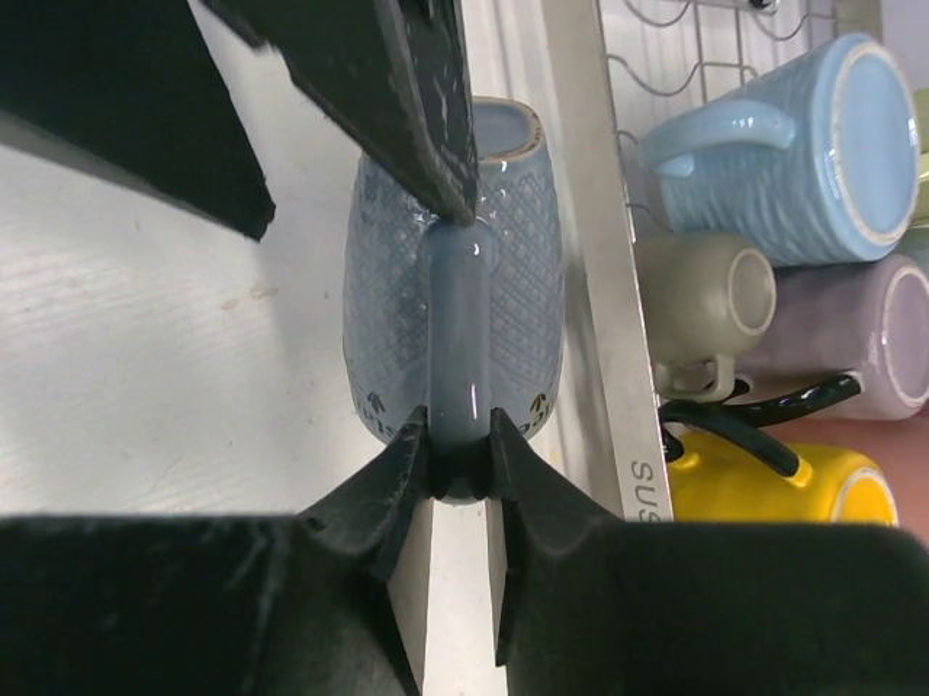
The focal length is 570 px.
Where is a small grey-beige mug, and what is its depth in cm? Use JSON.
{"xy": [704, 297], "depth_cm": 24.4}
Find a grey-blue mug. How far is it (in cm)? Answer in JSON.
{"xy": [381, 276], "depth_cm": 13.9}
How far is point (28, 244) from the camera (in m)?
0.19
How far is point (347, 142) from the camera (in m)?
0.25
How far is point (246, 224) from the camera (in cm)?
13.8
